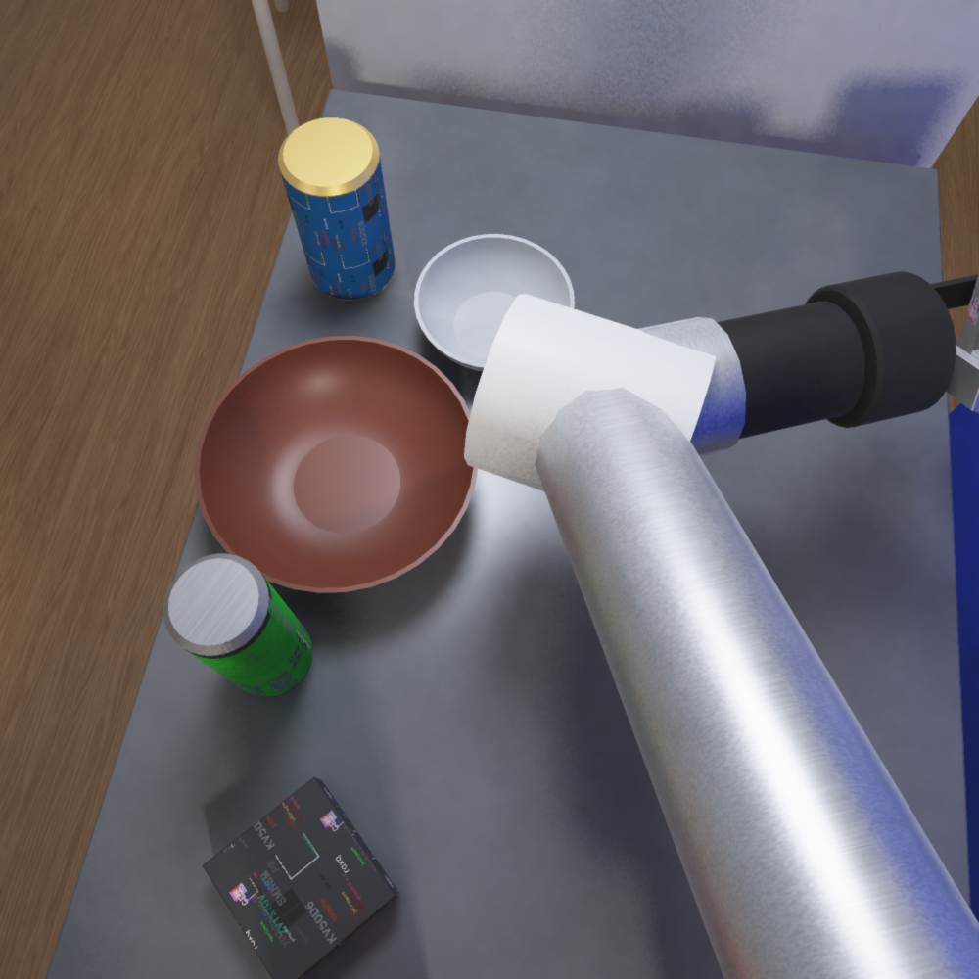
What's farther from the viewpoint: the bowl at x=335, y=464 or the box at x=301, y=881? It's the bowl.
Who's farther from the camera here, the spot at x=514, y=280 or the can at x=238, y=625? The spot at x=514, y=280 is more distant.
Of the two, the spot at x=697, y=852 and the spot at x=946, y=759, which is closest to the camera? Looks like the spot at x=697, y=852.
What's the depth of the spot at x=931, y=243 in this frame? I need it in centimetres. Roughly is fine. The spot at x=931, y=243 sits about 69 cm away.
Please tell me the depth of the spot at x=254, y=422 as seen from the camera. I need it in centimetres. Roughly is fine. 60 cm or so.
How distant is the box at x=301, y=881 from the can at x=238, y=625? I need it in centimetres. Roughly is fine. It comes to 16 cm.
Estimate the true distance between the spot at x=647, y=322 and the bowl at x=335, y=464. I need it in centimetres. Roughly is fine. Around 26 cm, point to point.
